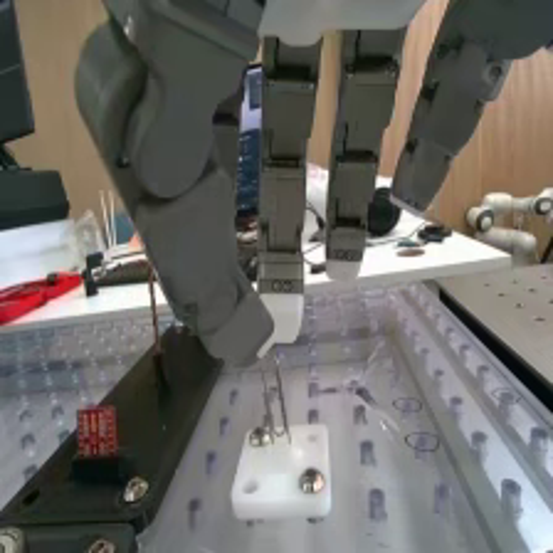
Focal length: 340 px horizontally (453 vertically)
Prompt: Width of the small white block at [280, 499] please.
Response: 1.5 inches

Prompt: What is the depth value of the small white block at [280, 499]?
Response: 5.1 inches

